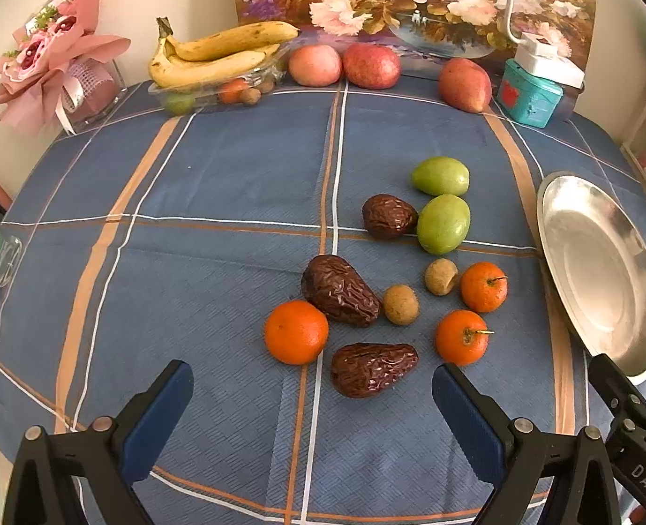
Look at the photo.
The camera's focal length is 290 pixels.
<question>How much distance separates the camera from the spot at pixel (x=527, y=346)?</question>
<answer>6.9 in.</answer>
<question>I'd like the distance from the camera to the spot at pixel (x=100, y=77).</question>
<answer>12.0 in.</answer>
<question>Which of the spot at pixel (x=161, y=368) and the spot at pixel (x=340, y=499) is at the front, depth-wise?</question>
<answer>The spot at pixel (x=340, y=499).</answer>
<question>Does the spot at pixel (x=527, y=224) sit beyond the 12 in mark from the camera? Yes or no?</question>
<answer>No.</answer>
